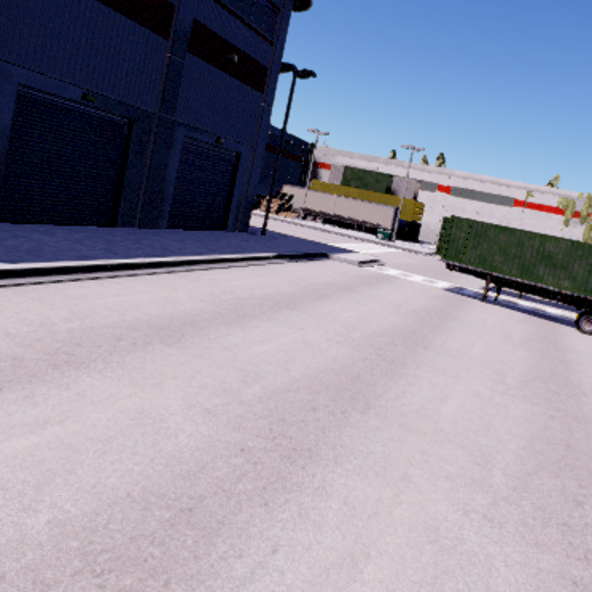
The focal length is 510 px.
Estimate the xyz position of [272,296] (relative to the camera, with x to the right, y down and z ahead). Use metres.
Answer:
(-0.60, -0.05, 15.29)

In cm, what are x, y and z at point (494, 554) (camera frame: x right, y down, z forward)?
(201, 256, 521)

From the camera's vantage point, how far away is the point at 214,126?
82.4 ft

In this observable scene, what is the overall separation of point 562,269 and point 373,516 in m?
18.3

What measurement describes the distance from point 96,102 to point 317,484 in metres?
17.5

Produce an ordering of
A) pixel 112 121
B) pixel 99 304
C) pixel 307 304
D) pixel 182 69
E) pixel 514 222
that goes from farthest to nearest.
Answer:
pixel 514 222, pixel 182 69, pixel 112 121, pixel 307 304, pixel 99 304

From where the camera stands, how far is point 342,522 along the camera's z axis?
5353 mm

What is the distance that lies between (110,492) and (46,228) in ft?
48.2

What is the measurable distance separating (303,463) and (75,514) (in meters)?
2.44

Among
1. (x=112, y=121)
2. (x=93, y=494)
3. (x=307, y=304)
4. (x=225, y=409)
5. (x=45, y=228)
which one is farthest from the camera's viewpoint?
(x=112, y=121)

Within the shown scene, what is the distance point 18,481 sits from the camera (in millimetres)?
5252

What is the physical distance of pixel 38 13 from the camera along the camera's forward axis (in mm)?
16044

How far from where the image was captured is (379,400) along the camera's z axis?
8.74 meters

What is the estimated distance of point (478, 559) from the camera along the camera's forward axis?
16.7 ft

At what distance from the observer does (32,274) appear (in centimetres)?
1221

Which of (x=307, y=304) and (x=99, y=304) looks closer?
(x=99, y=304)

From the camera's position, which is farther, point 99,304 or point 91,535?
point 99,304

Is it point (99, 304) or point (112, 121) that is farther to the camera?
point (112, 121)

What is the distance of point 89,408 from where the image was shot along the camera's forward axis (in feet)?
22.4

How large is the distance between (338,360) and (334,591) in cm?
613

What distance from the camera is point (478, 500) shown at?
20.2 ft

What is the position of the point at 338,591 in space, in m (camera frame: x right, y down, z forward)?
(0.38, 2.39, 4.46)

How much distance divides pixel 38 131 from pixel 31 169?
131cm
